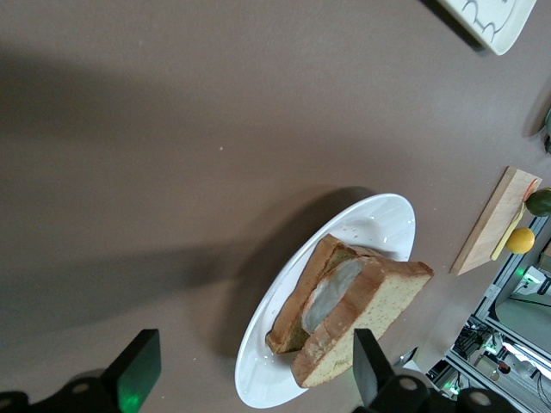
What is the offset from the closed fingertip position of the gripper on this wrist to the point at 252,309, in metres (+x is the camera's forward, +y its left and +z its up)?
(0.106, 0.010, -0.018)

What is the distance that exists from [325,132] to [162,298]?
150 millimetres

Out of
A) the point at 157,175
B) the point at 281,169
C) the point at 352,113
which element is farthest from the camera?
the point at 352,113

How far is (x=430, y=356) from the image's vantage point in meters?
1.072

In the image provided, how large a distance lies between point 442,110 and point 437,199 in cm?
14.6

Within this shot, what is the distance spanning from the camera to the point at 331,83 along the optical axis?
0.212 m

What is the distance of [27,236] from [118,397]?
76 millimetres

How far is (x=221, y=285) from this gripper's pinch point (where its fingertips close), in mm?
73

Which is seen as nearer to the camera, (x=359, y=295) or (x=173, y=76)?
(x=173, y=76)

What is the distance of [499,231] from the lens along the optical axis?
2.529 feet

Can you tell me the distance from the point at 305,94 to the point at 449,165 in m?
0.289

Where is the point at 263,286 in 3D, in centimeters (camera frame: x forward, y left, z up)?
(26.5, 1.2, -6.1)

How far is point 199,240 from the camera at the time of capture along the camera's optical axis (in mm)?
199

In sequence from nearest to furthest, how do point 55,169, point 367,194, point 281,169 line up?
point 55,169
point 281,169
point 367,194

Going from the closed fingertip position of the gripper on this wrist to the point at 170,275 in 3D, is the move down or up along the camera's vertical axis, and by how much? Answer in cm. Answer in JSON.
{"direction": "up", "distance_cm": 2.4}

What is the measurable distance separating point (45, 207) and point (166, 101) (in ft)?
0.221

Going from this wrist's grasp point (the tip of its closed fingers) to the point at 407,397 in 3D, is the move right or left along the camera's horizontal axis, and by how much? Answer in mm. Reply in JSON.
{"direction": "right", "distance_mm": 48}

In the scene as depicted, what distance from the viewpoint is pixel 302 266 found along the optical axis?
0.277 meters

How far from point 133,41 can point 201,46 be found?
0.030m

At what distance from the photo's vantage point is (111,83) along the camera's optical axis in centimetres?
13.1

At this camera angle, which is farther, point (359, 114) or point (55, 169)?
point (359, 114)

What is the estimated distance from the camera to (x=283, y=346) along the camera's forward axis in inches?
11.28

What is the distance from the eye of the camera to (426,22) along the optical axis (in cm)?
24.9

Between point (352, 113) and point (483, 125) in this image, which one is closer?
point (352, 113)

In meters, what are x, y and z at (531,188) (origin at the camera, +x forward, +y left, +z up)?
(0.779, -0.598, 0.051)

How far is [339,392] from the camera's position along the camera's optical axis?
0.555 m

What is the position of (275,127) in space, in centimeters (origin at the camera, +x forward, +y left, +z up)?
(19.8, 0.1, 4.9)
